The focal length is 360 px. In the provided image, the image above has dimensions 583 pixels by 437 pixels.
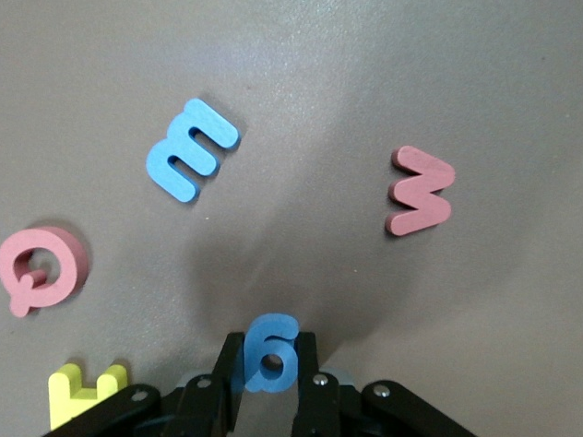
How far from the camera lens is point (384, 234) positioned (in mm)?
152

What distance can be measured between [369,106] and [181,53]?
7.9 cm

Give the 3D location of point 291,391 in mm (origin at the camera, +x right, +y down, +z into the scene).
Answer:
(0, 78, 160)

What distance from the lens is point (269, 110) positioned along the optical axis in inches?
5.76

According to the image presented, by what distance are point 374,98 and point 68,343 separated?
0.561 feet

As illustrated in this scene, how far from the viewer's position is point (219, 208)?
0.15 metres

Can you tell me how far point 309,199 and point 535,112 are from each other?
10.0 cm

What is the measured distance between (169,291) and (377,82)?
4.91 inches

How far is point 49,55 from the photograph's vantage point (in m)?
0.14

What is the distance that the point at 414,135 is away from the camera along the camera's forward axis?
14.7 cm

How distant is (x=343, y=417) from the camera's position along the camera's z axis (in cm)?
10.5

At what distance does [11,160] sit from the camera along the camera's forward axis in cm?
14.9

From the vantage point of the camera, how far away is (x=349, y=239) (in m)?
0.15

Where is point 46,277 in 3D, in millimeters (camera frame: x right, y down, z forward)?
(-105, 26, 153)

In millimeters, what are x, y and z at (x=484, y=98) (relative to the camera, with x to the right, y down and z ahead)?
(80, -50, 145)

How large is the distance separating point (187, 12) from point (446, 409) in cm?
20.5

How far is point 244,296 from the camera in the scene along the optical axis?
156mm
